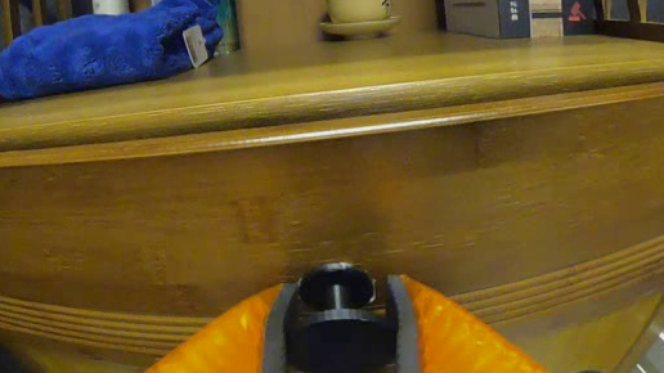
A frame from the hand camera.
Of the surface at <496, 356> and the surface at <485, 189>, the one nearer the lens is the surface at <496, 356>.
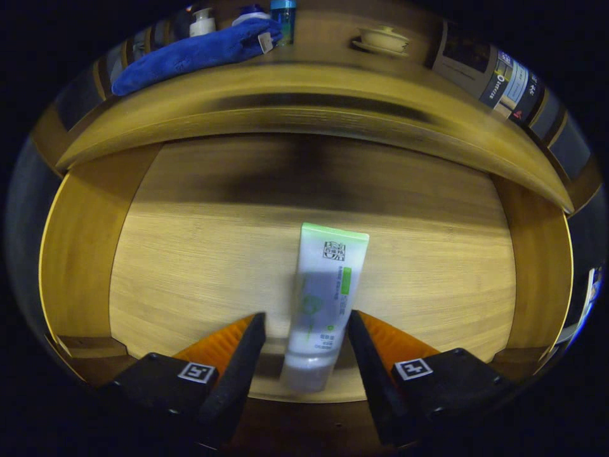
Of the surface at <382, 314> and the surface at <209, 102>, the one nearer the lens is the surface at <209, 102>.
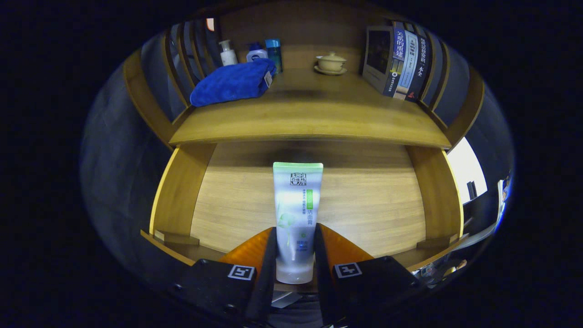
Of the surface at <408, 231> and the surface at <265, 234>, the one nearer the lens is the surface at <265, 234>.
